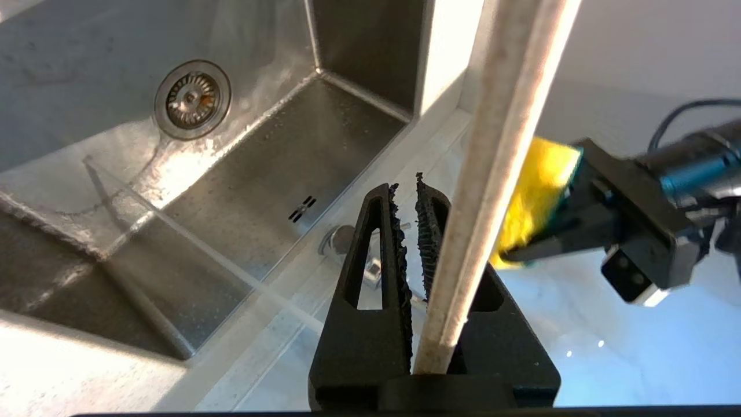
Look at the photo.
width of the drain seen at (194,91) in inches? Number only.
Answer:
4.5
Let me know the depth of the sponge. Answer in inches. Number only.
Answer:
8.4
